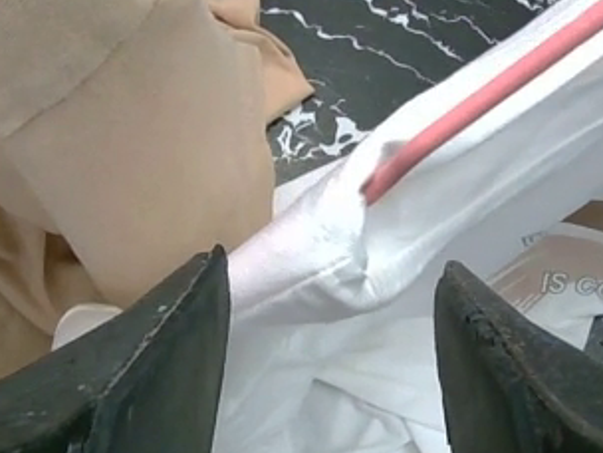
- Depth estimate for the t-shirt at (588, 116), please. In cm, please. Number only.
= 17.7
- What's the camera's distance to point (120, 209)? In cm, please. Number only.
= 20.3
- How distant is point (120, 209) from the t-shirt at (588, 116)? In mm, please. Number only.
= 118
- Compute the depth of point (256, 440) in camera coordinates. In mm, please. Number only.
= 387
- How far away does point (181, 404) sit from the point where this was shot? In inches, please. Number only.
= 4.2
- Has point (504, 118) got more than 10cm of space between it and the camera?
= yes
